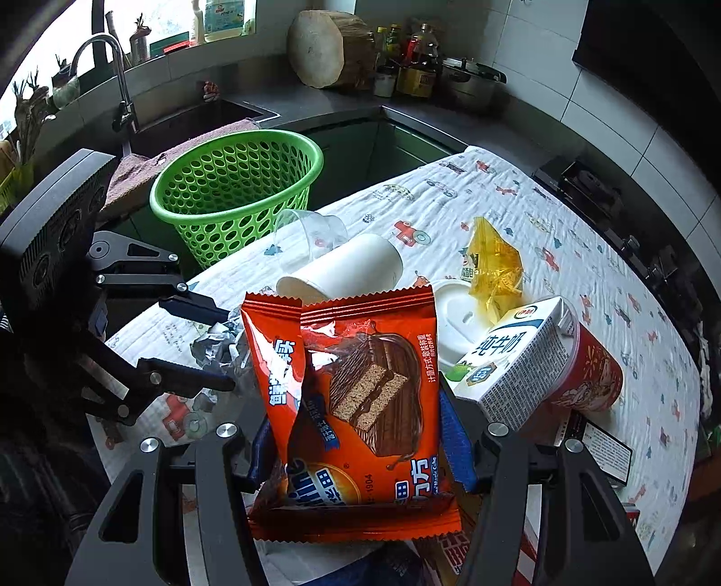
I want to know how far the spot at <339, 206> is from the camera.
31.8 cm
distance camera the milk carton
14.2 cm
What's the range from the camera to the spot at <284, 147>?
42.0 cm
